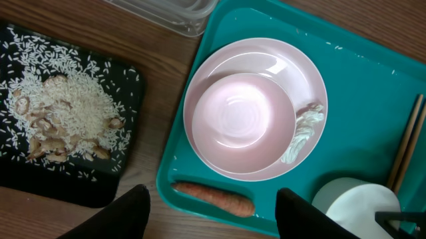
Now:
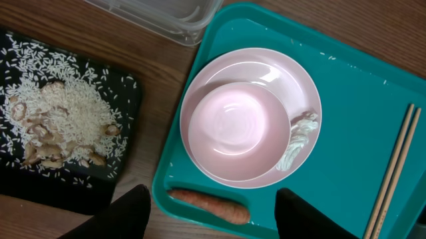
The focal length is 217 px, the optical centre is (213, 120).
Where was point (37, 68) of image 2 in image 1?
[39, 61]
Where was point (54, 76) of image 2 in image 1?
[56, 69]
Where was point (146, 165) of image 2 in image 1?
[150, 158]
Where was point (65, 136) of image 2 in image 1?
[69, 130]
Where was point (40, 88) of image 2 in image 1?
[42, 82]
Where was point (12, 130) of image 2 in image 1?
[16, 124]
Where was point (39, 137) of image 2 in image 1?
[43, 131]
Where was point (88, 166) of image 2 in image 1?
[92, 159]
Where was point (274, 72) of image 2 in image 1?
[280, 63]
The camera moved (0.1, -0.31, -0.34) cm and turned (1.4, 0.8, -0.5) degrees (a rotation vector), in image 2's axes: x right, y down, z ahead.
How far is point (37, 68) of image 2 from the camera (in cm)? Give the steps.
Match in image 1: (39, 61)
Lens distortion: small
With the camera's turn undone = (39, 61) rotated by (-1.4, -0.8, 0.5) degrees = (36, 64)
Parallax in y = 64 - 68 = -4 px, too small to triangulate
Depth: about 26.1 cm
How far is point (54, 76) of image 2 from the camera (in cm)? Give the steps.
Match in image 1: (56, 69)
Lens distortion: small
With the camera's turn undone = (56, 69) rotated by (-1.4, -0.8, 0.5) degrees = (53, 73)
Parallax in y = 73 - 76 = -3 px, too small to triangulate
Depth: about 26.4 cm
